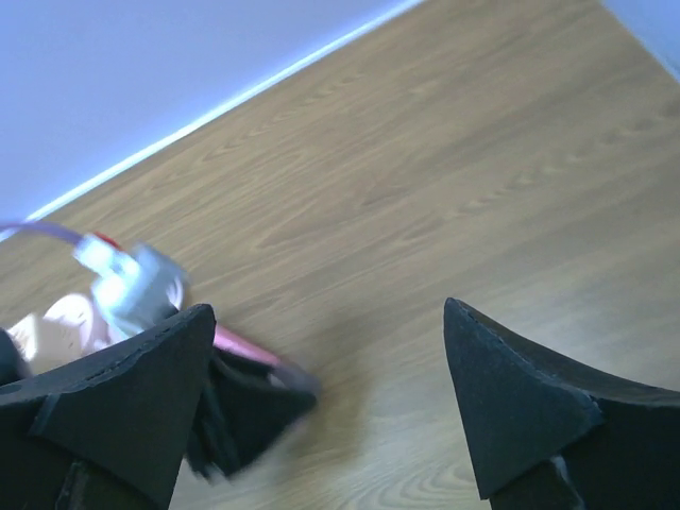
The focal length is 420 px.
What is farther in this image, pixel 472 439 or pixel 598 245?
pixel 598 245

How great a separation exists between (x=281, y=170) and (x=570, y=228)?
324mm

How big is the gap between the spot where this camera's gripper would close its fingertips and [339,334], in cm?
26.4

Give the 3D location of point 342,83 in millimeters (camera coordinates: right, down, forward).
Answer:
(1, -223, 534)

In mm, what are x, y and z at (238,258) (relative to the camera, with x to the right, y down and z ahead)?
(-120, 1, 489)

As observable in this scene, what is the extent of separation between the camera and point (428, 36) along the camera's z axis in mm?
509

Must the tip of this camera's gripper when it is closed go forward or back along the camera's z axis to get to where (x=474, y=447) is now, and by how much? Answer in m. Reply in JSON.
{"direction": "back", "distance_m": 0.033}

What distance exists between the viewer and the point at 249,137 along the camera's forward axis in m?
0.56

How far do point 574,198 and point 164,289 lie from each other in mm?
344

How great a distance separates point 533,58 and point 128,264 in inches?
17.35

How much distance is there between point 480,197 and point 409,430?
0.739ft

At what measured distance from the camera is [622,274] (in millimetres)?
335

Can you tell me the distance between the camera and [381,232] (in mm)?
432

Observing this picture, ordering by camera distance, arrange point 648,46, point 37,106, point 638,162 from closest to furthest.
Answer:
point 638,162 < point 648,46 < point 37,106

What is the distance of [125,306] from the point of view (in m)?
0.23

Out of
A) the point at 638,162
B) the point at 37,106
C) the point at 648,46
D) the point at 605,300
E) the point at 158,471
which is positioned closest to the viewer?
the point at 158,471

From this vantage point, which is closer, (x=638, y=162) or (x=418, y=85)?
(x=638, y=162)

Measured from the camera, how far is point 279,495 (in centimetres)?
37.0

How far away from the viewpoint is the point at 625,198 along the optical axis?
35.6cm

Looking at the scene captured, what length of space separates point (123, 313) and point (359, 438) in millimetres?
227

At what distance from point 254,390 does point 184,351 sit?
0.574ft

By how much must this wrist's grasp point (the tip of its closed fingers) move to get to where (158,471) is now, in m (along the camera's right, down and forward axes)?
(-0.042, 0.036, -0.042)

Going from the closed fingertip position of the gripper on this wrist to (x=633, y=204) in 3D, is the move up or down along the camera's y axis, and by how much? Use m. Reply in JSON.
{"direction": "up", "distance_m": 0.065}

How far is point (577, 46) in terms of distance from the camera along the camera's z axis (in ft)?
1.40

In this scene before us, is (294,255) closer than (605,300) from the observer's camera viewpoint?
No

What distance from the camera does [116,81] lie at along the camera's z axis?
1.776ft

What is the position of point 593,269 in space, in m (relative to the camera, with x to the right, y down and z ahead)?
(0.208, 0.009, 0.345)
